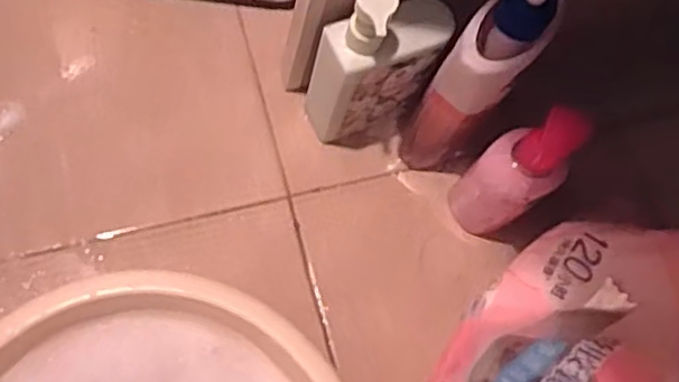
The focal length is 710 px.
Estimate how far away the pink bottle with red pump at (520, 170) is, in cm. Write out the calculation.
Edges: (453, 219), (588, 116)
True size: about 13.3 cm
Apparent size = sqrt((588 - 453)^2 + (219 - 116)^2) = 170 px
Distance = focal length * true size / apparent size = 710 * 13.3 / 170 = 55.5 cm
